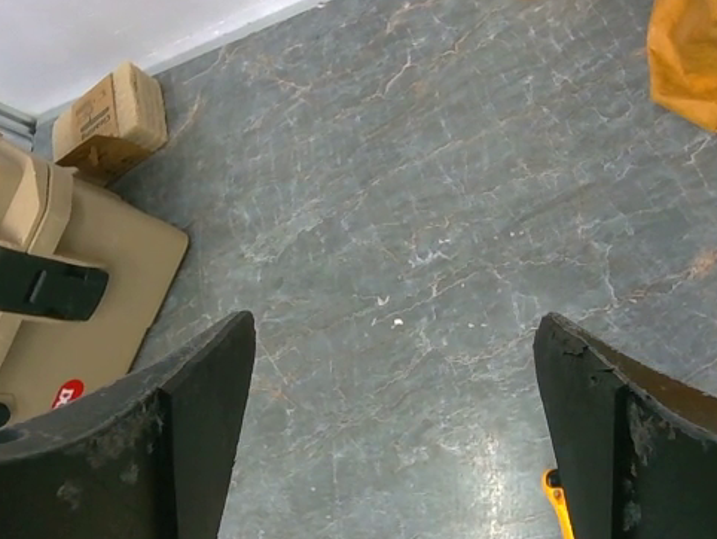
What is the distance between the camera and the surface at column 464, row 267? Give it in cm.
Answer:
approx. 46.1 cm
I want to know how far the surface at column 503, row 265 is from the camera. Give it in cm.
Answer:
approx. 44.4 cm
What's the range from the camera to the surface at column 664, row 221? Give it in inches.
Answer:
approx. 15.2 in
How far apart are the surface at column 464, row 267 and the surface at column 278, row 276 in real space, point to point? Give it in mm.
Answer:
approx. 191 mm
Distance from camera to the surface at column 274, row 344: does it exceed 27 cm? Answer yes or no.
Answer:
yes
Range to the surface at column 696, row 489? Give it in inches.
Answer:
approx. 2.7 in
